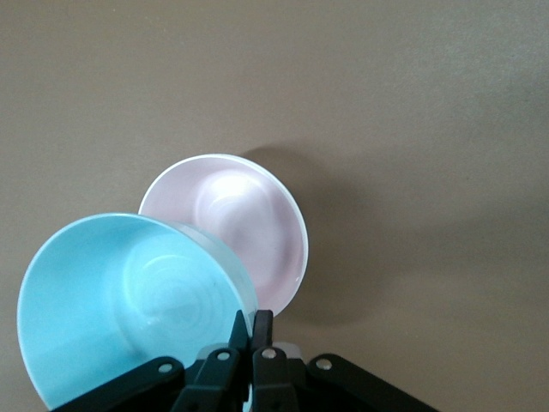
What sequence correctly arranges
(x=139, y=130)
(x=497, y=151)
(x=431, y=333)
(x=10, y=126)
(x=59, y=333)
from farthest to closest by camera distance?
(x=10, y=126), (x=139, y=130), (x=431, y=333), (x=497, y=151), (x=59, y=333)

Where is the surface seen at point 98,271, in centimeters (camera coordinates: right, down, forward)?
(-9.2, 3.3, 17.1)

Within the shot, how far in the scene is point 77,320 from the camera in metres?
0.17

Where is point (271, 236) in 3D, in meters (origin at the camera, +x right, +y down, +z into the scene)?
(-0.004, 0.022, 0.255)

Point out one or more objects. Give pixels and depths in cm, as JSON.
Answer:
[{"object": "pink bowl", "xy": [236, 223], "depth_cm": 26.0}, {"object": "blue bowl", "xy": [129, 301], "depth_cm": 18.3}]

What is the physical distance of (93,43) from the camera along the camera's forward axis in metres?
0.28

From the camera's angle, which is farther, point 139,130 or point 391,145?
point 139,130

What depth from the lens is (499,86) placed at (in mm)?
211

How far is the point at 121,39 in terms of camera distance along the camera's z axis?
10.67 inches

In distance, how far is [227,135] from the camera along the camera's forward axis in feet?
0.86

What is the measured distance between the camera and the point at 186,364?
0.18 meters

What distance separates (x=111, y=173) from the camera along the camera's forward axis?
299mm

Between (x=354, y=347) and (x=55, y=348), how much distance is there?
0.21 metres

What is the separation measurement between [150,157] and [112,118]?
0.05 m

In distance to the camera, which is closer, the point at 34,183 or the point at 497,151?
the point at 497,151

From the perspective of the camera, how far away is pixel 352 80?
23.2 cm

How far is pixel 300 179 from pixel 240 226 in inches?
2.31

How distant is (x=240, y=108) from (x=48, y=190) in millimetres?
213
